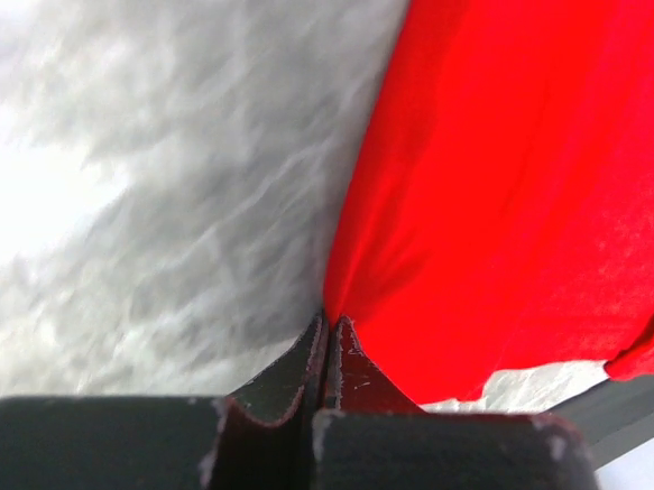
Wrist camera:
How much approach distance remains between the fingertips and the cloth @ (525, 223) in cm? Spell it out. Three centimetres
distance left right from fingers to the cloth in cm? Spell it out. Right: seven centimetres
